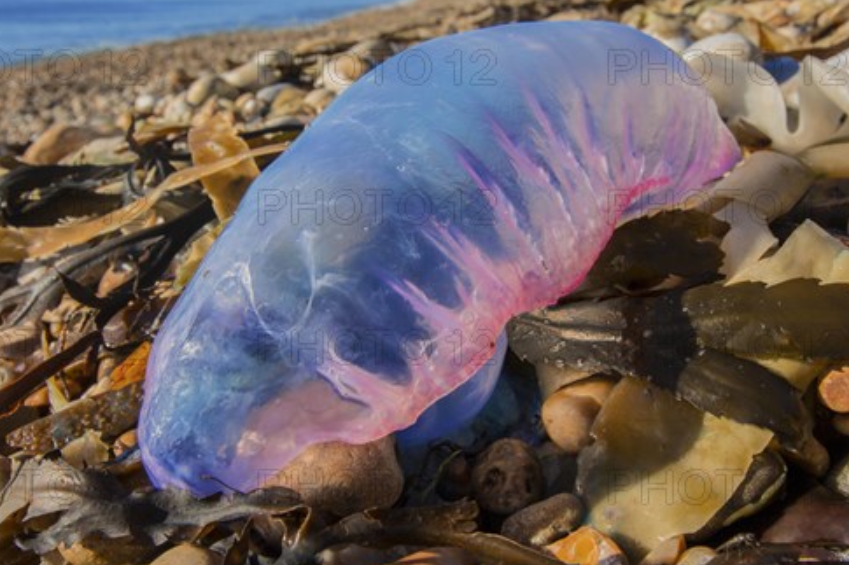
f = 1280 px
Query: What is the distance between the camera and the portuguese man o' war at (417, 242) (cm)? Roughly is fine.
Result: About 32 cm.
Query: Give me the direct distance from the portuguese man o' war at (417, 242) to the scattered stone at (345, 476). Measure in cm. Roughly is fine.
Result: About 7 cm.
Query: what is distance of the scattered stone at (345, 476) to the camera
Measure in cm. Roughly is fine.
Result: About 34 cm.
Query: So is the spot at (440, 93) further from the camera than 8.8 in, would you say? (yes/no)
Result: Yes.
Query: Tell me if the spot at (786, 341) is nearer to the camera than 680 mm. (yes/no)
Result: Yes.
